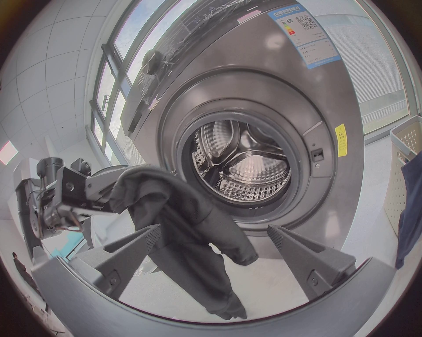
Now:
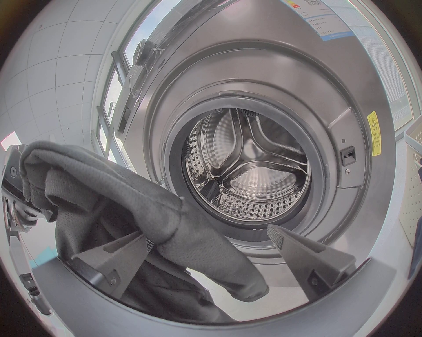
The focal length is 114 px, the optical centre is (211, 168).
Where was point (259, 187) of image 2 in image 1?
[254, 173]
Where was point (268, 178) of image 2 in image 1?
[263, 165]
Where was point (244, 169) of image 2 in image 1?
[241, 157]
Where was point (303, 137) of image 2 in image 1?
[282, 142]
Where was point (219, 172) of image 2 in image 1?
[219, 160]
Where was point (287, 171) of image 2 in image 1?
[279, 159]
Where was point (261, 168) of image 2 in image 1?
[256, 156]
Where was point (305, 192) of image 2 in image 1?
[289, 178]
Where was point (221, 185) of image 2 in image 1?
[221, 172]
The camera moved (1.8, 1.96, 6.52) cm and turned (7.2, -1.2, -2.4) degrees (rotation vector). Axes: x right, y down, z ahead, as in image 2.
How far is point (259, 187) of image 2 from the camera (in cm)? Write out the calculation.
Match in image 1: (254, 173)
Lens distortion: small
With the camera's turn undone = (254, 173) rotated by (-7.2, 1.2, 2.4) degrees = (257, 190)
Shift in y = 190 - 187 = 3 px, too small to triangulate
Estimated depth ≈ 46.8 cm
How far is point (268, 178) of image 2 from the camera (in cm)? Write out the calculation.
Match in image 1: (263, 165)
Lens distortion: too large to triangulate
Estimated depth ≈ 44.7 cm
